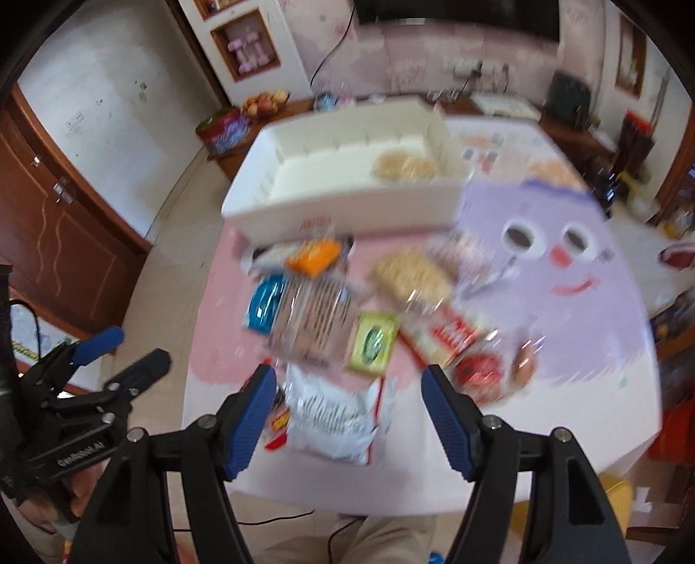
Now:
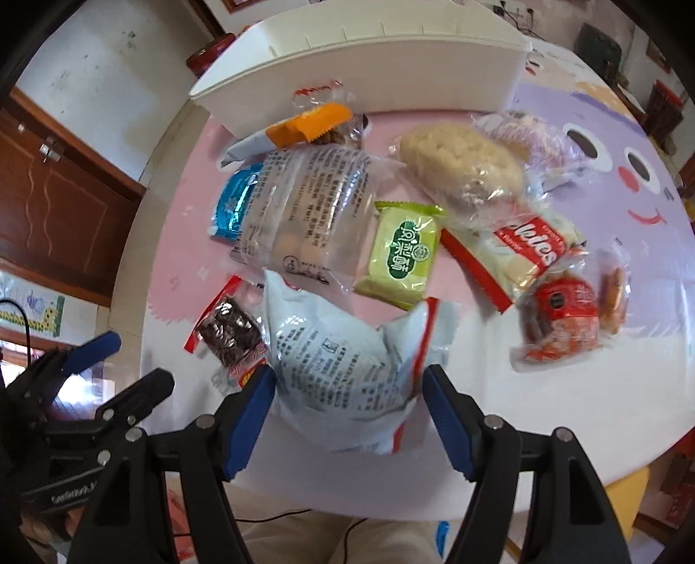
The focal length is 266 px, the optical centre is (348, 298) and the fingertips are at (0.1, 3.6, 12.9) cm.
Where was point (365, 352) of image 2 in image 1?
[349, 406]
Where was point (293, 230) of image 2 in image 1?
[306, 335]
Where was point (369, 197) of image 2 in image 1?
[352, 310]
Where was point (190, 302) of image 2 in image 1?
[229, 372]
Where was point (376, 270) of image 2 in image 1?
[355, 359]
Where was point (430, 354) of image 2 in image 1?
[381, 406]
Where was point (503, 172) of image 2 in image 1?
[436, 292]
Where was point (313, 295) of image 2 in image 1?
[318, 376]
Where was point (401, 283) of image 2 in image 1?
[368, 367]
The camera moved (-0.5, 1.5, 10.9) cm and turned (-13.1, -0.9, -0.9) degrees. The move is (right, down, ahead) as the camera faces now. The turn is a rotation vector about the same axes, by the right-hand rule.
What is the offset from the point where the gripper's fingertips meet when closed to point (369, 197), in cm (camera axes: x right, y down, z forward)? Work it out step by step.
Same point in image 1: (352, 310)
Lens distortion: too large to triangulate
Depth by eye ≈ 15.8 cm
Right of the camera ≈ 1.3 cm
Down from the camera ≈ -6.4 cm
From the fingertips = (right, down, depth) - fingertips = (1.3, -6.4, 15.8) - (0.1, 3.6, 12.9) = (1.2, -10.0, 2.9) cm
Is that point where the fingertips would close? no
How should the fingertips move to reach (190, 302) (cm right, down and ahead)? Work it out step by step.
Same point in image 1: (229, 372)
Lens distortion: too large to triangulate
Depth by eye ≈ 20.7 cm
Right of the camera ≈ -14.1 cm
Down from the camera ≈ 0.4 cm
From the fingertips = (right, down, depth) - fingertips = (-14.1, 0.4, 20.7) - (0.1, 3.6, 12.9) = (-14.2, -3.2, 7.8) cm
Is that point where the fingertips would close? no
